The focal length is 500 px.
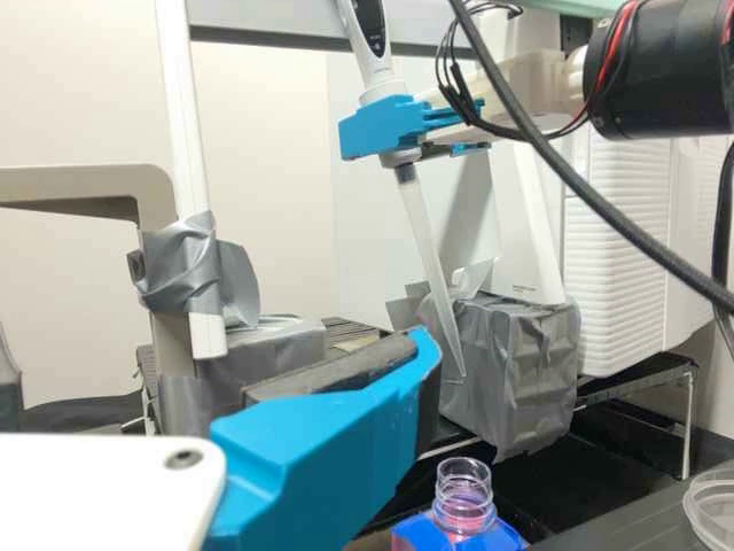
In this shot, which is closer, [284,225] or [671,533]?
[671,533]

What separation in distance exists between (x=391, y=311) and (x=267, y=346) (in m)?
0.224

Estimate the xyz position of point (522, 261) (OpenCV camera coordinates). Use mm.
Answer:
(134, -13, 433)

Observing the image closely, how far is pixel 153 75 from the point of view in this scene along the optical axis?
37.64 inches

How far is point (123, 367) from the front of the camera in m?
1.035

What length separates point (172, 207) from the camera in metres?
0.321

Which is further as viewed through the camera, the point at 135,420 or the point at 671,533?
the point at 135,420

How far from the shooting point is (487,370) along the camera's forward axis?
1.375 ft

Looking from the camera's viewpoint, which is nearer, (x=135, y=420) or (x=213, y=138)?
(x=135, y=420)

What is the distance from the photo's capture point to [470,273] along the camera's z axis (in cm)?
49.4

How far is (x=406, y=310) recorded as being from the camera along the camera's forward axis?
1.802 feet

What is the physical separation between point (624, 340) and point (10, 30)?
1.060 meters

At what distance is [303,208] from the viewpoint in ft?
3.672

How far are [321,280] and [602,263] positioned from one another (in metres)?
0.768

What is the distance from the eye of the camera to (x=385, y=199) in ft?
2.068

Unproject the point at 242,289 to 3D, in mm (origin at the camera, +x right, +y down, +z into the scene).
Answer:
(-76, 9, 307)

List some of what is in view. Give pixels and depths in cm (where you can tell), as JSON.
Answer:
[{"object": "pipette", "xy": [419, 231]}, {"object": "bottle", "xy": [465, 506], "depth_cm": 31.5}]

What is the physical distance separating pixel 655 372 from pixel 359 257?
0.383m
